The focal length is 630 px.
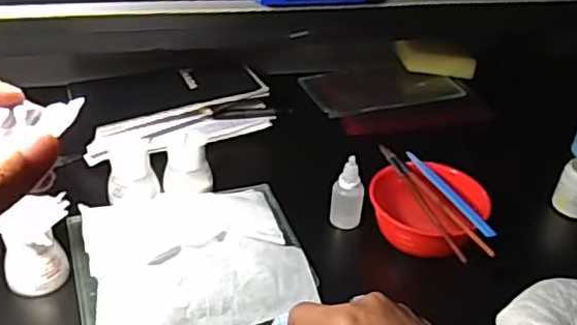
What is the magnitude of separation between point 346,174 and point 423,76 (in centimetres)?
32.1

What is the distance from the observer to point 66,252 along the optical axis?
55.7 cm

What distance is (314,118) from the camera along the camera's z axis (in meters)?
0.780

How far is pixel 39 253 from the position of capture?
515 millimetres

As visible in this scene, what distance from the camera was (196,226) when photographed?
23.09 inches

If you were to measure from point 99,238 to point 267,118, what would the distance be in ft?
0.868

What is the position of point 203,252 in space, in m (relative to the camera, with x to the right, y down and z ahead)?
(-0.076, 0.081, 0.562)

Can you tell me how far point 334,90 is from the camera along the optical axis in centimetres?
83.8

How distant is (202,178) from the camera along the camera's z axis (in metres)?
0.643

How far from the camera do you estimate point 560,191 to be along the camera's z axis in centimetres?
65.0

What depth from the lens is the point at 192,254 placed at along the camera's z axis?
1.832ft

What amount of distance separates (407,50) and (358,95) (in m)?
0.105

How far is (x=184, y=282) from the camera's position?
1.731 ft

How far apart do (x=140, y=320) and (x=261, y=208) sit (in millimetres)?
170

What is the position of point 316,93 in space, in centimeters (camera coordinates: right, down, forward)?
(3.8, -8.8, 83.2)

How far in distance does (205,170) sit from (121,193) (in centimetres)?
8.5

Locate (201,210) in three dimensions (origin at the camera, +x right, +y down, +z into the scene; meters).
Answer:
(-0.084, 0.047, 0.606)

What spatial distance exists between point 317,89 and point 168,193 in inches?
11.23
